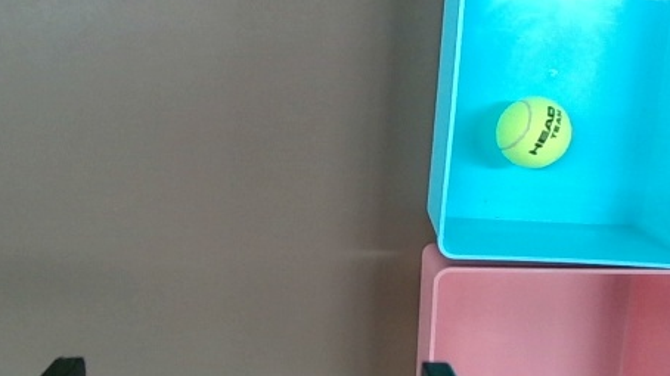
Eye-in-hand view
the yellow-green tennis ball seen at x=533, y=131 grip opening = 6 cm
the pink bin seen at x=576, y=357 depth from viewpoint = 61 cm
